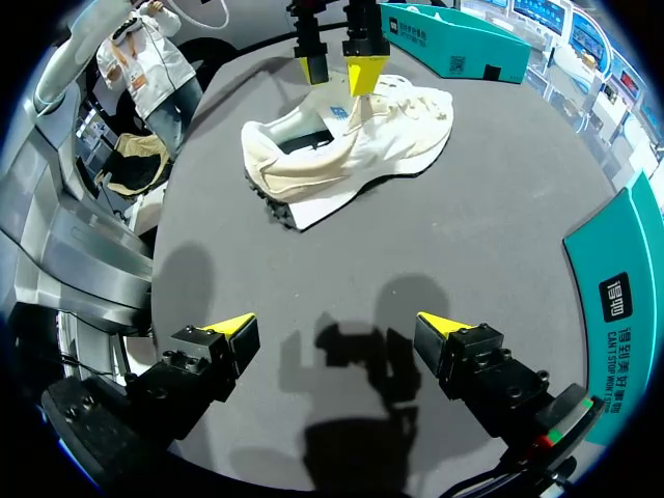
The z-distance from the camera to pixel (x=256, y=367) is 0.196m.
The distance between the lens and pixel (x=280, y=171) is 0.212m.
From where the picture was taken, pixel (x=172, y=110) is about 0.730m away.
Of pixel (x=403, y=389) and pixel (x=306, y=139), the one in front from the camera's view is pixel (x=403, y=389).
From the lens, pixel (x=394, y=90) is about 0.191m away.
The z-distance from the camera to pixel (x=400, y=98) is 0.191m.
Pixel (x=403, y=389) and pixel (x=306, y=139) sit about 0.343m from each other.
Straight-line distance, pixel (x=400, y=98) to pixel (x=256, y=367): 0.325m.
